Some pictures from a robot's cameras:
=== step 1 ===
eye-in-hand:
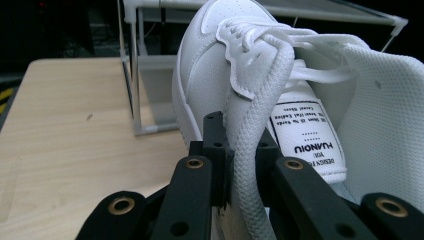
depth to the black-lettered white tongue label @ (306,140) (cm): 11.3
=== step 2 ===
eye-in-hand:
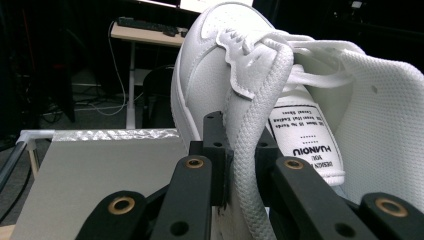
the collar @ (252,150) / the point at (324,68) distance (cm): 8.3
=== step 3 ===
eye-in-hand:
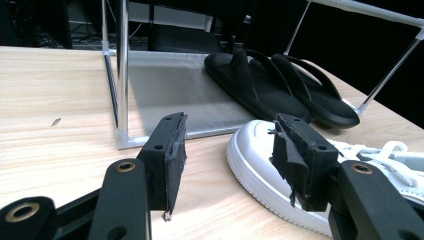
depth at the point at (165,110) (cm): 31.8
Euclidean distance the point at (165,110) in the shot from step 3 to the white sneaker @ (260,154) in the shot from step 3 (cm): 16.0
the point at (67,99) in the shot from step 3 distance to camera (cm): 29.7
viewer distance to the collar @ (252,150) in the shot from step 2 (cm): 8.1
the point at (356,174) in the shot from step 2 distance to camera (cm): 10.1
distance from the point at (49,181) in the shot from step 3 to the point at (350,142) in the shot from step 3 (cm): 43.0
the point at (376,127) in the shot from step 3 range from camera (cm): 44.2
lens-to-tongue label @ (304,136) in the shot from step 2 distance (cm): 11.1
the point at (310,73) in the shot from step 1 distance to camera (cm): 12.8
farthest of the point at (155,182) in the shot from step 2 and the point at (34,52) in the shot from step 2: point at (34,52) in the shot from step 2
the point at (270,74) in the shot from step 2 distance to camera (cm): 8.6
